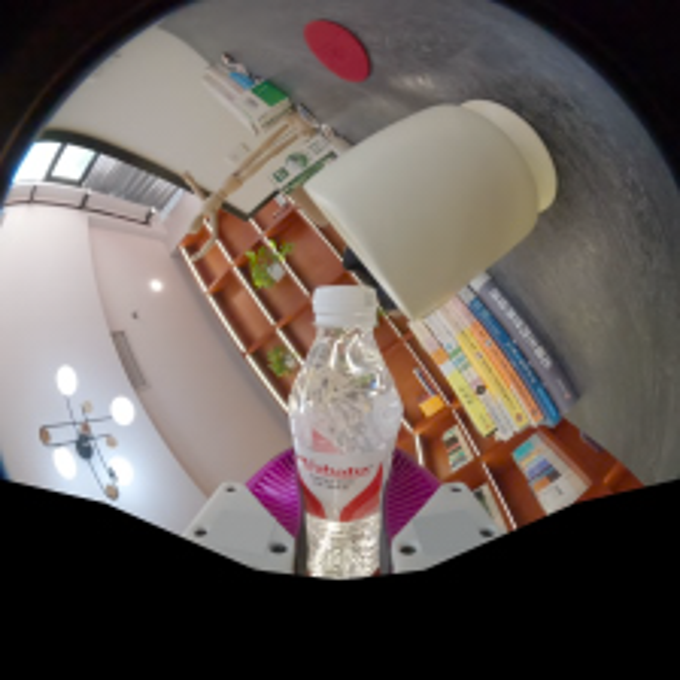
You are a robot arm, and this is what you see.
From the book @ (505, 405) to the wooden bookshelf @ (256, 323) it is 265.5 cm.
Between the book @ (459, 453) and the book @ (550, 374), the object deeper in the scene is the book @ (459, 453).
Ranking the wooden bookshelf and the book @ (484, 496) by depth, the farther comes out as the wooden bookshelf.
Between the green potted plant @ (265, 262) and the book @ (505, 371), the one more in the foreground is the book.
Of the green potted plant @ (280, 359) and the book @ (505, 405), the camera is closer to the book.
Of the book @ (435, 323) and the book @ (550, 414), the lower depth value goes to the book @ (550, 414).
